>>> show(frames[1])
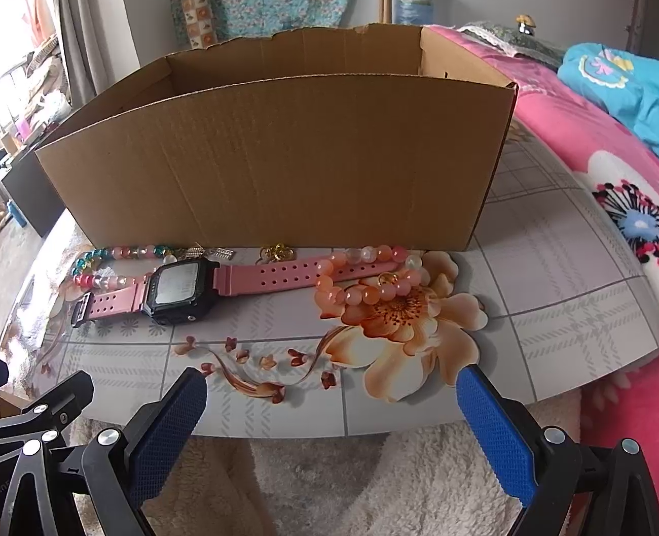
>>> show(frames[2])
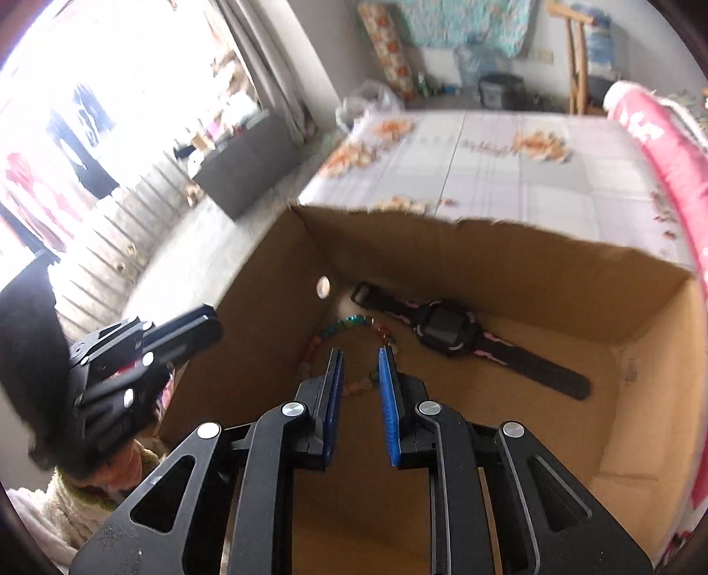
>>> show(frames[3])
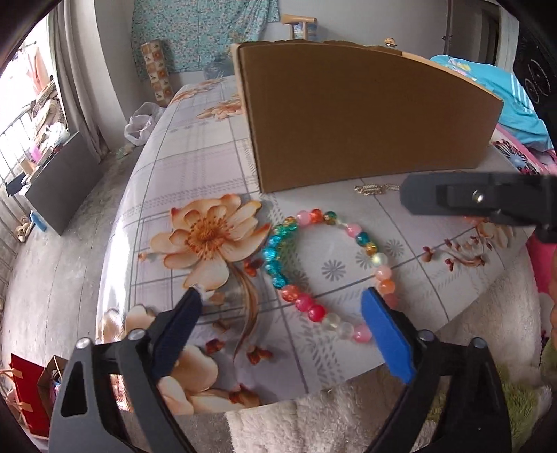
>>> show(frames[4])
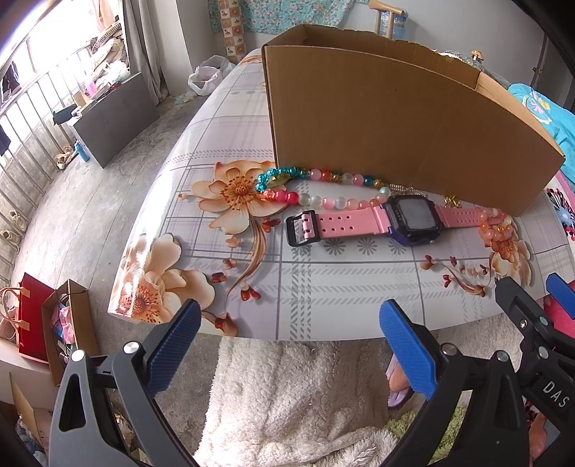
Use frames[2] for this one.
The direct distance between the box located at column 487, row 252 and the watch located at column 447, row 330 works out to 74 millimetres.
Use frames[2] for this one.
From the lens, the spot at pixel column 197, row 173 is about 1132 millimetres away.
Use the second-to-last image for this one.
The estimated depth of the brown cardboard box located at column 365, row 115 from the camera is 120 millimetres.
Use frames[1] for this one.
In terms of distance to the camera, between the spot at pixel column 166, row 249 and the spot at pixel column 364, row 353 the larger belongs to the spot at pixel column 166, row 249.
